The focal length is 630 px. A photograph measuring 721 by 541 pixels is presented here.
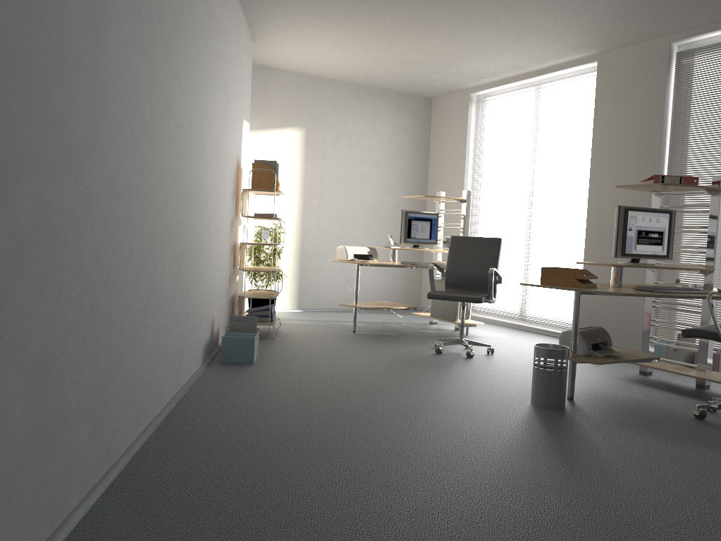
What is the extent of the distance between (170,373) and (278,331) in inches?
112

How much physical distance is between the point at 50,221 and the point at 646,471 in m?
2.63

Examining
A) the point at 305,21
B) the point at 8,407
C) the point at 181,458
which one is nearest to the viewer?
the point at 8,407

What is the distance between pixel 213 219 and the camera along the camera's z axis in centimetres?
463

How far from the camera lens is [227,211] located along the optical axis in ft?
17.6

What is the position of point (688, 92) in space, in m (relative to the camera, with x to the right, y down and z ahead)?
(2.99, -1.62, 5.69)

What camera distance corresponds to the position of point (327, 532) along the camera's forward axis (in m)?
2.09

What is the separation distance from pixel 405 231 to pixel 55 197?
17.1 ft

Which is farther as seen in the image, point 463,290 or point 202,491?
point 463,290

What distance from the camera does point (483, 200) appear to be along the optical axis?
819 centimetres

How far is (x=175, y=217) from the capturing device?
11.1 ft

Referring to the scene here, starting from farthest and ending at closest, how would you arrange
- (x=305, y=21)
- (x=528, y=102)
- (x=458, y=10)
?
(x=528, y=102)
(x=305, y=21)
(x=458, y=10)

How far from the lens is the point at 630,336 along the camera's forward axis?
6089mm

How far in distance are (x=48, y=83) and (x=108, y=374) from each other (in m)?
1.12

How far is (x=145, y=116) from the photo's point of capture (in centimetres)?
273

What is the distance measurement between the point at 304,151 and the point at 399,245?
1911 millimetres

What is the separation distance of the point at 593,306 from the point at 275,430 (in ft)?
14.4

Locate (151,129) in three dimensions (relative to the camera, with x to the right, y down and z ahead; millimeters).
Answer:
(-949, -641, 2844)

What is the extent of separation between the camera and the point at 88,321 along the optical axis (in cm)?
215

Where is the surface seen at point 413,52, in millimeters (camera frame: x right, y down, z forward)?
(567, -2338, 6711)

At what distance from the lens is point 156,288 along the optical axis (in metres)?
3.05

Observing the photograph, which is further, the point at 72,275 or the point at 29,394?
the point at 72,275

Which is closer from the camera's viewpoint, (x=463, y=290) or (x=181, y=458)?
(x=181, y=458)
